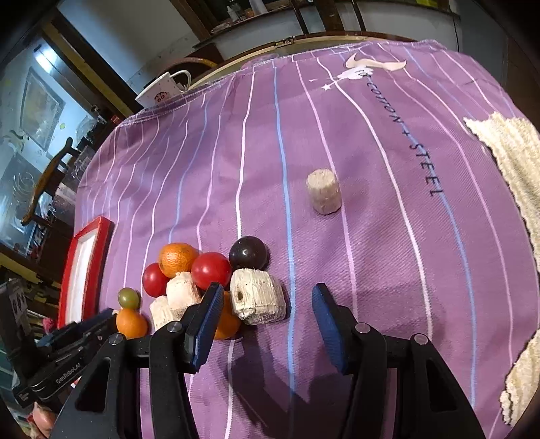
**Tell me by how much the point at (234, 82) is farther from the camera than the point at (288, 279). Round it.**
17 cm

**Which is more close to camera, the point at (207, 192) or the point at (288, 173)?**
The point at (288, 173)

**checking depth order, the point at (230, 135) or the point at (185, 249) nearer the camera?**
The point at (185, 249)

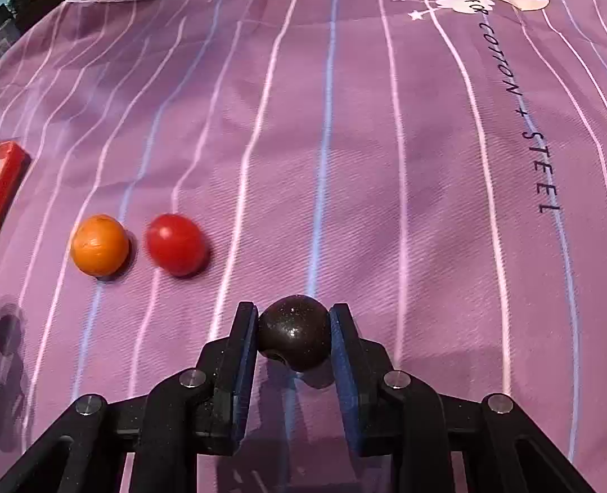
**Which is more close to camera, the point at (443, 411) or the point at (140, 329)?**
The point at (443, 411)

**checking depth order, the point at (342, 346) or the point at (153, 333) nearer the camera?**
The point at (342, 346)

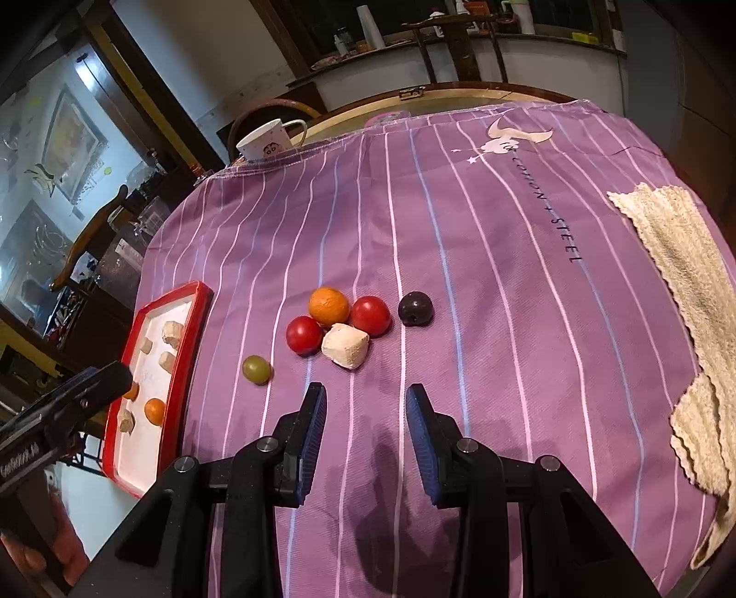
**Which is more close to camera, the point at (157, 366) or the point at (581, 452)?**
The point at (581, 452)

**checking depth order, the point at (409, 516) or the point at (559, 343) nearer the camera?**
The point at (409, 516)

